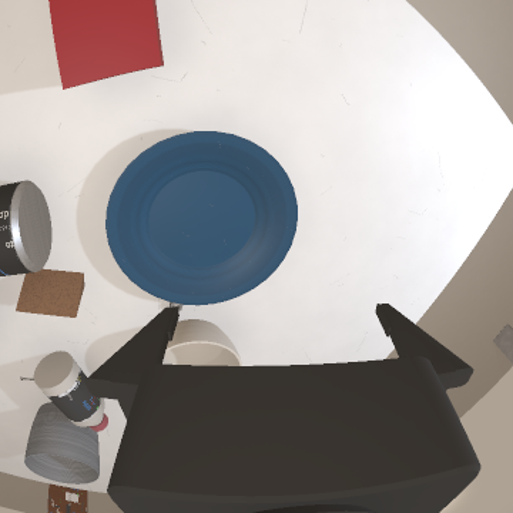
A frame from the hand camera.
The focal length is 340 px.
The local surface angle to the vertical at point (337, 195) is 90 degrees.
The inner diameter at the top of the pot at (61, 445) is 11 centimeters.
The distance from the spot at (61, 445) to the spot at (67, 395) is 10 centimeters.
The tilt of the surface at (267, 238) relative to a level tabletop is 21 degrees.
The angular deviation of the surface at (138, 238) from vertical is 67 degrees.
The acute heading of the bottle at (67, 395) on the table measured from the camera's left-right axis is 83 degrees.
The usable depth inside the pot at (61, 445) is 8 centimeters.
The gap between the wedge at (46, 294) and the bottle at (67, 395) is 9 centimeters.
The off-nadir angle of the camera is 35 degrees.
